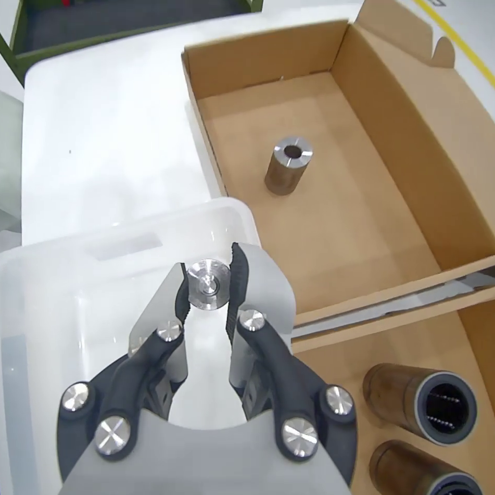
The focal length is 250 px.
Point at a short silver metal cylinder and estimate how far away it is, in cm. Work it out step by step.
Pixel: (291, 155)
Edge pixels: (271, 191), (301, 137)
Size in pixels = √((301 - 271)² + (191 - 137)²) = 62 px
Physical size ≈ 6.2 cm
Distance = focal length × physical size / size in pixels = 250 × 6.2 / 62 = 25.0 cm
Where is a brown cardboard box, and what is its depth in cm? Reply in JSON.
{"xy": [414, 193], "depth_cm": 26.6}
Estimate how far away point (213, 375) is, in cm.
23.9
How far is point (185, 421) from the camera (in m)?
0.229
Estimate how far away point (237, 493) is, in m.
0.049
